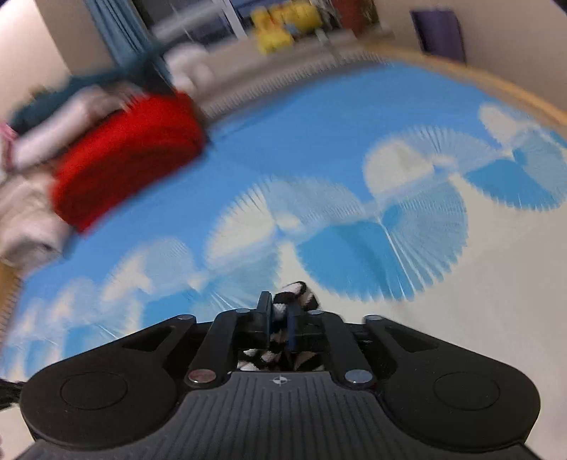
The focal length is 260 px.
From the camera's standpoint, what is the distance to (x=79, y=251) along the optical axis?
70.5cm

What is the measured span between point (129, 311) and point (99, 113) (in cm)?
67.5

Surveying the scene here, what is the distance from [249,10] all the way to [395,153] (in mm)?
1824

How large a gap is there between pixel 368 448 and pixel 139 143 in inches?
31.87

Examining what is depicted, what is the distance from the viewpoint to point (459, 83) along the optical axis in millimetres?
548

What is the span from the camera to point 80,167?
0.62 m

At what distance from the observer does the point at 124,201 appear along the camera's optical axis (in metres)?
0.77

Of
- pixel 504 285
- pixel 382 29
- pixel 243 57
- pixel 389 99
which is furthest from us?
pixel 243 57

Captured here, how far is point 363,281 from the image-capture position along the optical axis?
0.994 feet

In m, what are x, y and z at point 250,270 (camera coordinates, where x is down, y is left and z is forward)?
(0.047, 0.046, 0.386)

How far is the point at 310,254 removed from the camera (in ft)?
1.19

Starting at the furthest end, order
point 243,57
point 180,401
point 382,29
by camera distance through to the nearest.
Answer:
point 243,57, point 382,29, point 180,401

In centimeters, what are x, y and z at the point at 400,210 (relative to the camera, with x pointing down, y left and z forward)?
(-4.0, -17.1, 35.4)

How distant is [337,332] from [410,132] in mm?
525

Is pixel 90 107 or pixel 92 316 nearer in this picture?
pixel 92 316

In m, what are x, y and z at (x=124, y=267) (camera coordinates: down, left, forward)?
(0.066, 0.355, 0.527)

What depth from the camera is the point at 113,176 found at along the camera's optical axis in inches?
27.36

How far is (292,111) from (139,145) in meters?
0.47

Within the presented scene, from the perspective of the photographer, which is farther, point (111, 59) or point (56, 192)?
point (111, 59)

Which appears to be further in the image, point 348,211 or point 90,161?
point 90,161

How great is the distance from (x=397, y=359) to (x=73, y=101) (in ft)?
3.61

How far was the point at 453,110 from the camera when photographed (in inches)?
18.68

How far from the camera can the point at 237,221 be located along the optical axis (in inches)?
18.78
